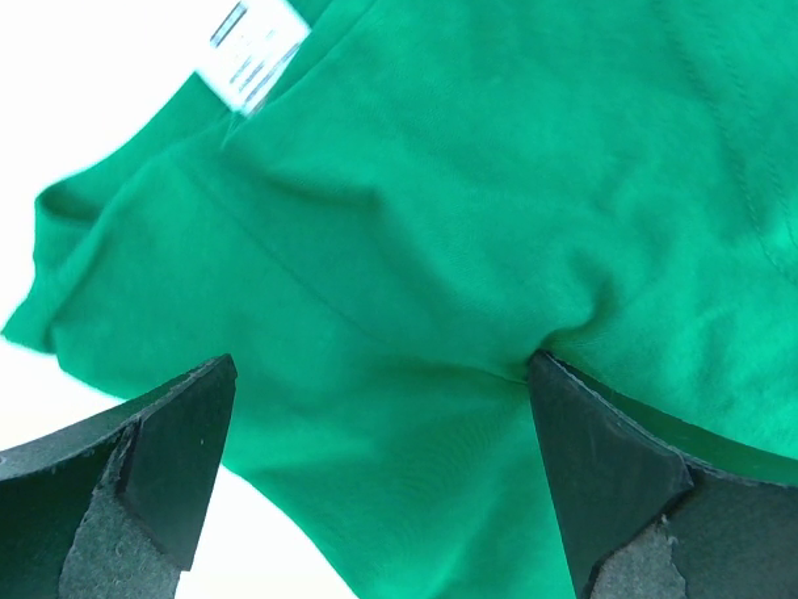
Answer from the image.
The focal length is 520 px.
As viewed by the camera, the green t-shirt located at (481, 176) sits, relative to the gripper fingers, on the right.
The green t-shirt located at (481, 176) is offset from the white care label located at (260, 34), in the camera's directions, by 58 mm to the right, 43 mm down and 15 mm back.
